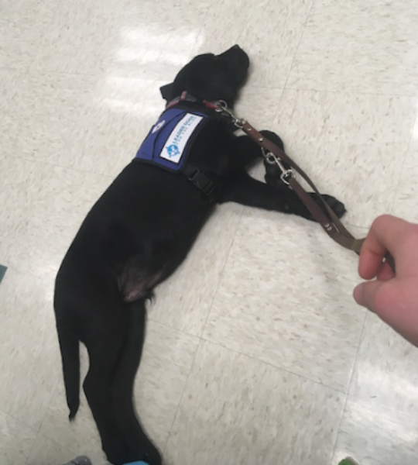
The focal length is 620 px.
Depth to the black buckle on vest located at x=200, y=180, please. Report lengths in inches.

Approximately 42.7in.

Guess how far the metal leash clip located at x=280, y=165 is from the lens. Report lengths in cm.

Depth: 104.8cm.

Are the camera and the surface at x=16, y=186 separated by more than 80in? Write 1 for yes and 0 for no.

0

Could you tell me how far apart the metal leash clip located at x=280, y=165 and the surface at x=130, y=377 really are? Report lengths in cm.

Around 47.0cm.

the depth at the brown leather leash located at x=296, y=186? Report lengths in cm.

Approximately 101.0cm.

